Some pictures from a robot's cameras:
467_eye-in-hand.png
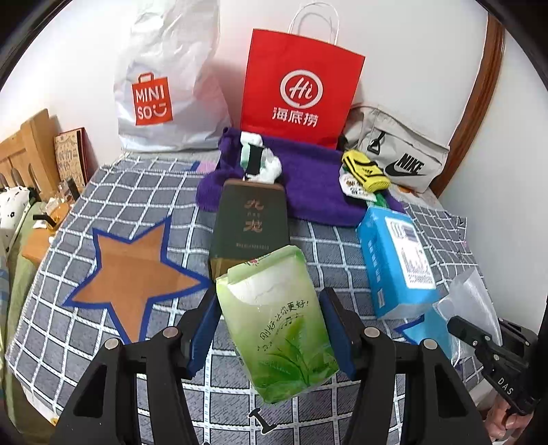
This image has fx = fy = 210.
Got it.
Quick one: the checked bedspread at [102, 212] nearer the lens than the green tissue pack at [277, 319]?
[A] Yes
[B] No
B
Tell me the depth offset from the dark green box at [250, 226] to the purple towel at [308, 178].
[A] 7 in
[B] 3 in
A
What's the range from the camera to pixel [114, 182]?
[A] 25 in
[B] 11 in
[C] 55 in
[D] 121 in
B
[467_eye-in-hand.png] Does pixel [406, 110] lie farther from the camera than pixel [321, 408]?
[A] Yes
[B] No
A
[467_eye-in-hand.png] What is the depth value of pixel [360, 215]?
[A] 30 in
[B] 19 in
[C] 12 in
C
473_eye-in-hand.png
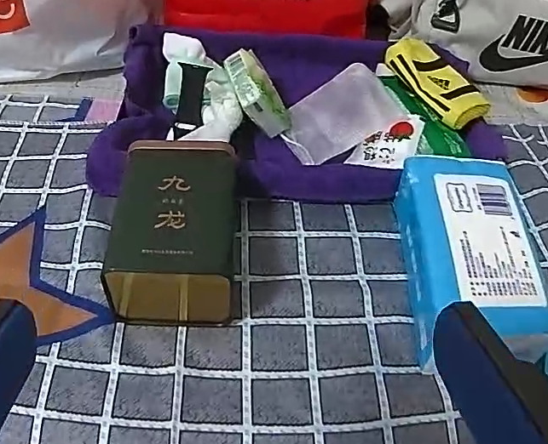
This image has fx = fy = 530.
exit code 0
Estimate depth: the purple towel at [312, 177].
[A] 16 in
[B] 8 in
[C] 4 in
A
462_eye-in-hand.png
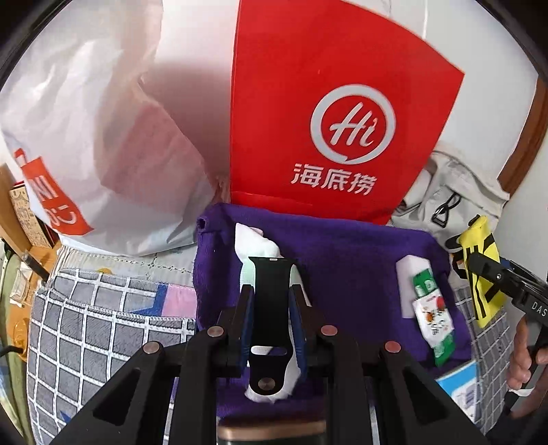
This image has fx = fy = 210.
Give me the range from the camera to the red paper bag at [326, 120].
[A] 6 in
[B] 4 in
A
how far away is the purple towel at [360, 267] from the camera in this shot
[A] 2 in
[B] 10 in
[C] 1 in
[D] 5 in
B
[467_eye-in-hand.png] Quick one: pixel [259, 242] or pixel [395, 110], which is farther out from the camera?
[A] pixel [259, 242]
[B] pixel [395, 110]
B
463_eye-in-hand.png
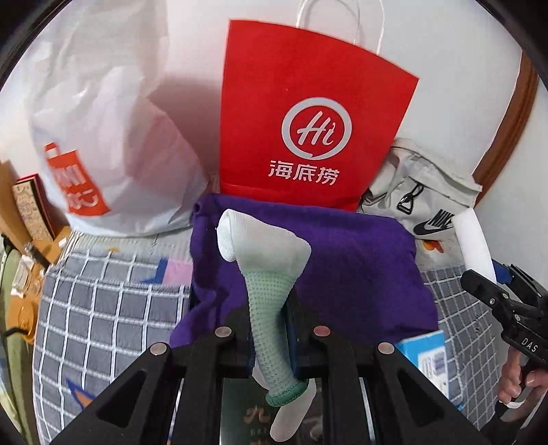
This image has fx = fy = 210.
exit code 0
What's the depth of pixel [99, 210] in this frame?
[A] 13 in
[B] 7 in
B
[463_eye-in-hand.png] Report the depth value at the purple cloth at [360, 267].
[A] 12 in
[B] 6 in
A
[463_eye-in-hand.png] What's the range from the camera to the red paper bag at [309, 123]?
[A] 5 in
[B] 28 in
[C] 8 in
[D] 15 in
C
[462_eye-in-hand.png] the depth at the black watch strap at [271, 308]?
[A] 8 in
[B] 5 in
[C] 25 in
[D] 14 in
B
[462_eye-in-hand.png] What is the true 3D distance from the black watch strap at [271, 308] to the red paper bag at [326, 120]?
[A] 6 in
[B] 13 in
A
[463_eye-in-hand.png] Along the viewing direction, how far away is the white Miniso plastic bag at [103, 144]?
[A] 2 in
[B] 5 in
B
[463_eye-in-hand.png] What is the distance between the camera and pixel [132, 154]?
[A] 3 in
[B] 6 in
B
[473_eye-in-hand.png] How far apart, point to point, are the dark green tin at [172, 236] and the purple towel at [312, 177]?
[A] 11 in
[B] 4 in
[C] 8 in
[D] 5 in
D
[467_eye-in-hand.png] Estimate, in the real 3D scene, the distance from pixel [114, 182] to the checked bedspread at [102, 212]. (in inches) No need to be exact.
3 in
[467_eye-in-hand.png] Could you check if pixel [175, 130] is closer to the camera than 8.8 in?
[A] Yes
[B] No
B
